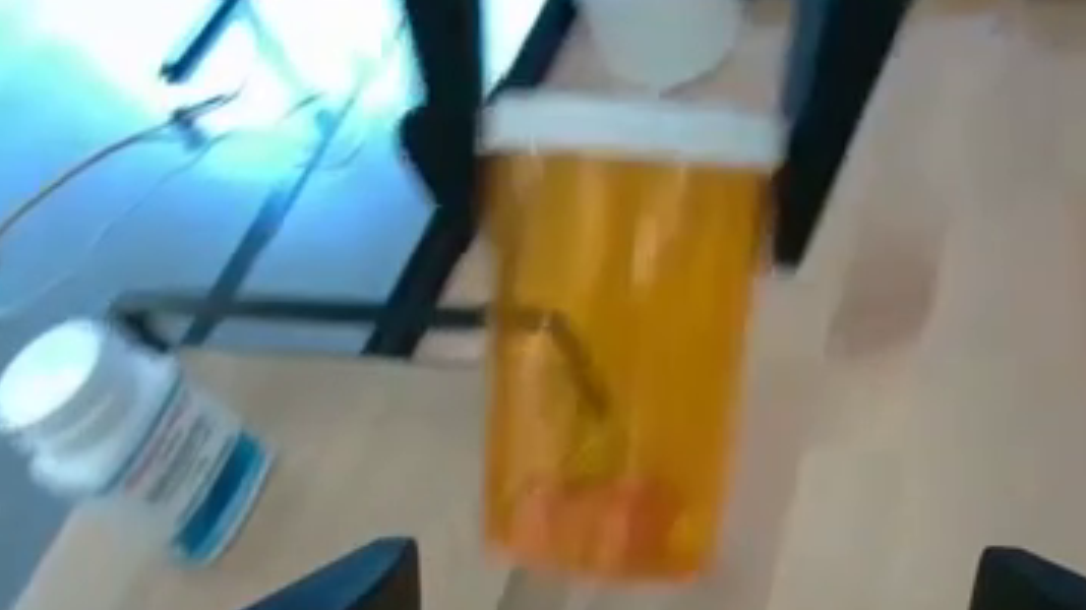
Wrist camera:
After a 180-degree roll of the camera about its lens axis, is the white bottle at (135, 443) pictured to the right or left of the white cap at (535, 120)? Right.
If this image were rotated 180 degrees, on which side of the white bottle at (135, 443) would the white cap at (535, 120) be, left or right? Left.
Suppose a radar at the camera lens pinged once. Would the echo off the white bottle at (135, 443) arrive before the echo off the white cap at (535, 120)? No.
